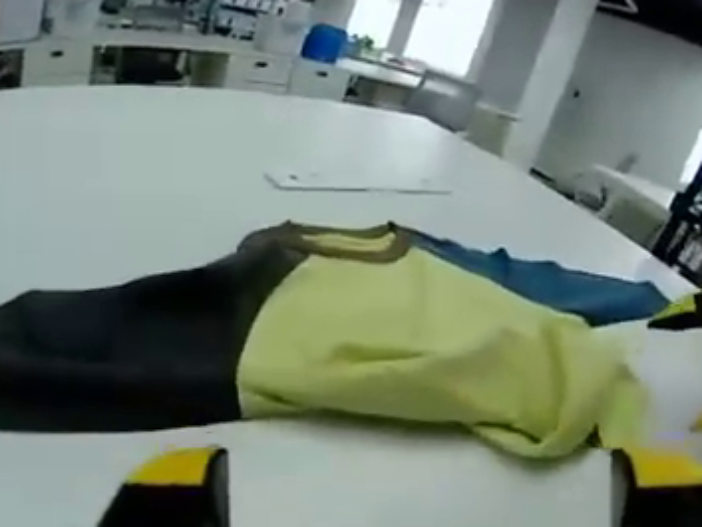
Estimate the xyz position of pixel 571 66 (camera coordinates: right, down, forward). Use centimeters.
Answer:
(252.4, -239.5, 408.5)

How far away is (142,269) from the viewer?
30.2 centimetres

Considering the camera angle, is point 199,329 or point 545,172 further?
point 545,172

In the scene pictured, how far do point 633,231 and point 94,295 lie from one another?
267.9 centimetres

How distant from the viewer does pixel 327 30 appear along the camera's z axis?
2474mm

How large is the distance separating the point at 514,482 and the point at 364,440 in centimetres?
9.4

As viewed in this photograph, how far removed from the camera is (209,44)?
2.17 metres

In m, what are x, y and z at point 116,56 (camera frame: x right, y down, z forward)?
(-1.776, -1.490, 2.448)

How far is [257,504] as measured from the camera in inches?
6.83

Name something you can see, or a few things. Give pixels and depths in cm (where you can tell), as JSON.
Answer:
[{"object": "thin flat rectangle", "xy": [358, 181], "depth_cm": 58.6}, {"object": "white table", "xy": [40, 160]}]

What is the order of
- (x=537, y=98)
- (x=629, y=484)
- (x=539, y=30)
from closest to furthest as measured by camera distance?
1. (x=629, y=484)
2. (x=539, y=30)
3. (x=537, y=98)

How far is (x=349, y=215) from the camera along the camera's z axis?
483mm

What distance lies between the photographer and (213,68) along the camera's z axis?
2.31m

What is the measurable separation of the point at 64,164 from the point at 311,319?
389mm

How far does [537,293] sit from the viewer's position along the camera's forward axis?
1.408 feet

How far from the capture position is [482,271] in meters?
0.44

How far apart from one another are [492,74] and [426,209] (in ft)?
14.80

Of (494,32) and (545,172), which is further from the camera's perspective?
(545,172)
